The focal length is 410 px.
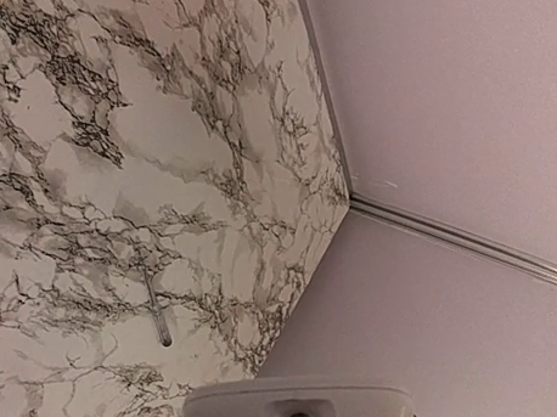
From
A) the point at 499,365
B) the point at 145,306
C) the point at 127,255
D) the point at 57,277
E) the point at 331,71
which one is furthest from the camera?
the point at 499,365

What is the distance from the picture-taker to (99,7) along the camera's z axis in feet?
0.91

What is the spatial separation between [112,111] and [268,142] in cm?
25.8

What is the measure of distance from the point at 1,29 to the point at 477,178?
703mm

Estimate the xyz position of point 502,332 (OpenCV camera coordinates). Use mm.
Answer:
(456, 251, 723)

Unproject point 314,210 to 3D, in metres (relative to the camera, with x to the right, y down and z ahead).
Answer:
(0.066, 0.004, 0.758)

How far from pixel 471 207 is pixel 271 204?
411 millimetres

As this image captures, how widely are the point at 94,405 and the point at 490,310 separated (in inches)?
29.19

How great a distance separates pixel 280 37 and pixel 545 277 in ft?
2.37

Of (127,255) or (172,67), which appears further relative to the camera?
(127,255)

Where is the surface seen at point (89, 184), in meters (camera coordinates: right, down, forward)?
(-0.163, -0.022, 0.329)

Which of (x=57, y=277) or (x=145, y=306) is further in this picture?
(x=145, y=306)

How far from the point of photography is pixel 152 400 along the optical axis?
0.50 metres

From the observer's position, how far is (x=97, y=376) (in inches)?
15.63

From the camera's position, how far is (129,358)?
0.43m

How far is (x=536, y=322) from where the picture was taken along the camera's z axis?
0.71 metres

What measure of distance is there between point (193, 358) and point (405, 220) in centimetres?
56.0

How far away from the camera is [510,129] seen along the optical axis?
21.03 inches

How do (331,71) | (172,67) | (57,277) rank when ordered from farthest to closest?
1. (331,71)
2. (172,67)
3. (57,277)

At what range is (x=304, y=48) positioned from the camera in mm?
546

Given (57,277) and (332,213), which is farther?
(332,213)

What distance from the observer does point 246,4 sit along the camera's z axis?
0.42 m

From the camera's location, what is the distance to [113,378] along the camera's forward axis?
1.380ft
